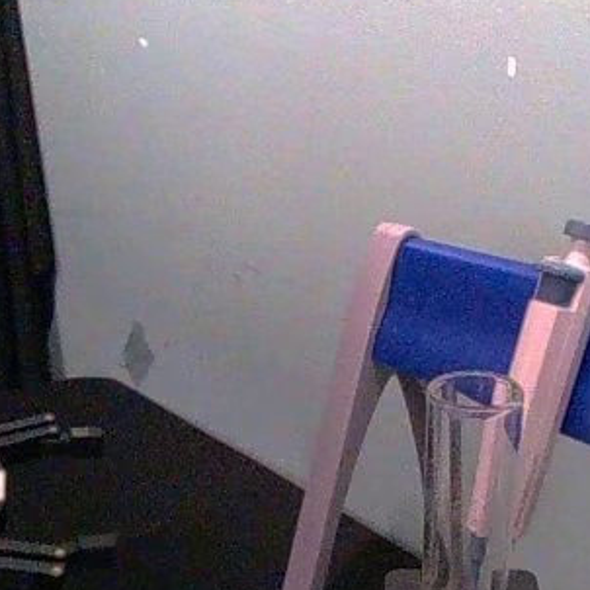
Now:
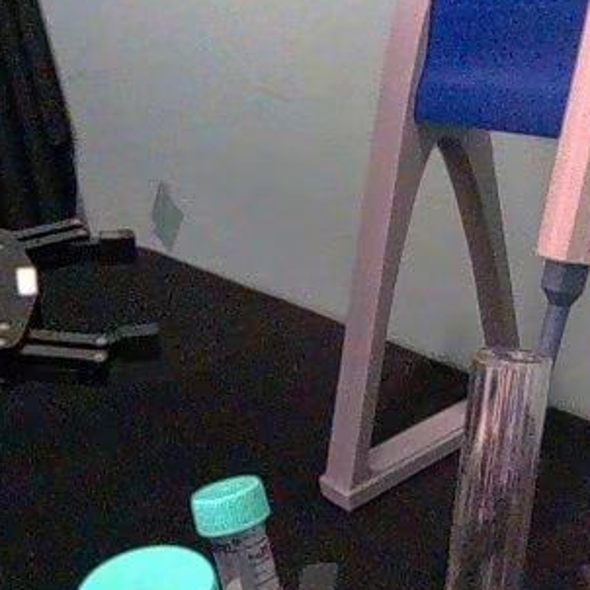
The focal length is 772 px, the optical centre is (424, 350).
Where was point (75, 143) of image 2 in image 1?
[57, 271]
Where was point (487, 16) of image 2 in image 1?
[443, 284]
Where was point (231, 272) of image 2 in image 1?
[195, 418]
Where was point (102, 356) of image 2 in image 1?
[60, 569]
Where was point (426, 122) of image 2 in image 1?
[384, 364]
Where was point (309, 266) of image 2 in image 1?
[271, 427]
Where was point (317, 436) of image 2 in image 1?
out of view
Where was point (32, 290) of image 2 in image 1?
out of view
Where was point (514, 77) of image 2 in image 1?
[463, 342]
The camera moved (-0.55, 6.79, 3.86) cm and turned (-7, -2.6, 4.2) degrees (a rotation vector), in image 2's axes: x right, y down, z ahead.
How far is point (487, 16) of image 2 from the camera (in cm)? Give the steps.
Same point in image 1: (443, 284)
Lens distortion: small
With the camera's turn undone = (443, 284) rotated by (7, 2.6, -4.2) degrees = (470, 185)
Disparity in y = 185 - 16 = 169 px
Pixels from centre = 185 - 350 = -165 px
Depth = (focal length * move down - pixels from centre * move ahead) / disparity = (772 * 6.79 - (-165) * 3.86) / 169 = (5241.88 - (-636.9)) / 169 = 5878.78 / 169 = 34.8 cm
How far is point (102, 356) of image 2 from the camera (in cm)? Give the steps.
Same point in image 1: (60, 569)
Lens distortion: small
With the camera's turn undone = (60, 569) rotated by (7, 2.6, -4.2) degrees = (124, 490)
Disparity in y = 490 - 356 = 134 px
Pixels from centre = 490 - 350 = 140 px
Depth = (focal length * move down - pixels from centre * move ahead) / disparity = (772 * 6.79 - 140 * 3.86) / 134 = (5241.88 - 540.4) / 134 = 4701.48 / 134 = 35.1 cm
